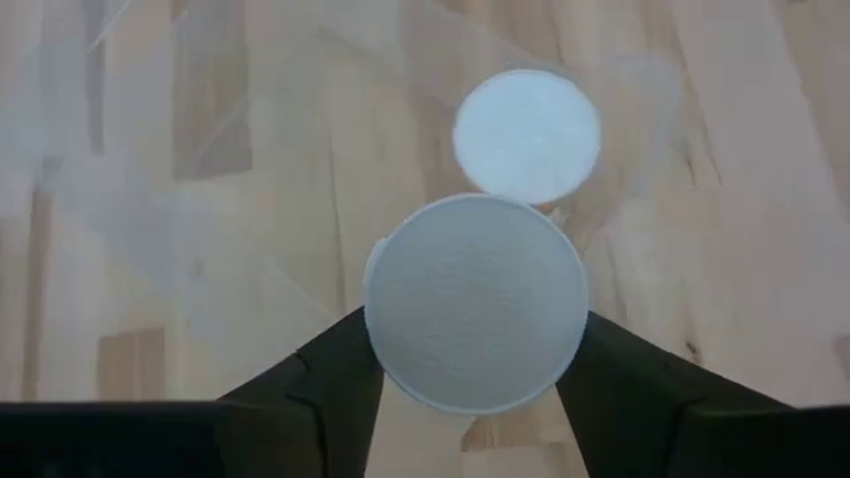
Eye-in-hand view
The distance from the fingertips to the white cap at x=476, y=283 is 2.5 cm.
